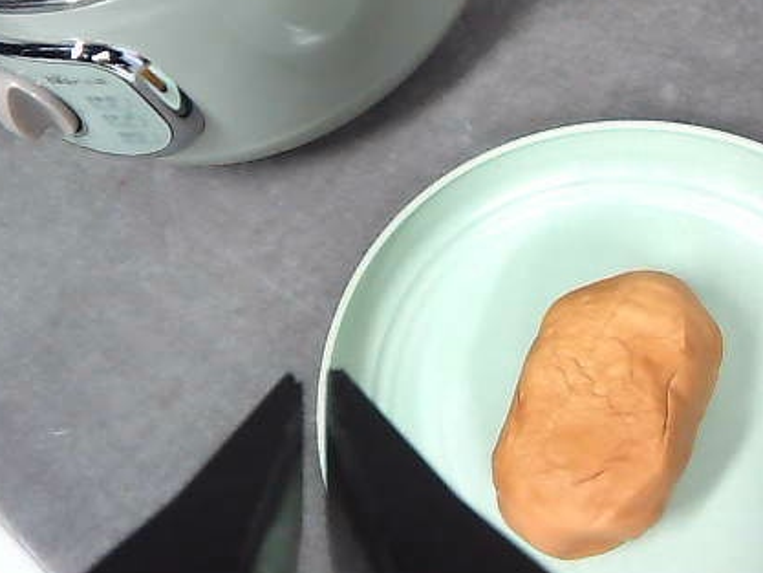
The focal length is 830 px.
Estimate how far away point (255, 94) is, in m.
0.31
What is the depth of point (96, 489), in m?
0.34
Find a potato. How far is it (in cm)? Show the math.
Pixel: (591, 456)
Edges: (555, 556), (655, 273)
Size in pixels = √((655 - 555)² + (556 - 273)²) = 300 px
True size ≈ 8.9 cm
Depth = focal length · true size / size in pixels = 830 · 8.9 / 300 = 24.6 cm
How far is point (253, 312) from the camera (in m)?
0.35
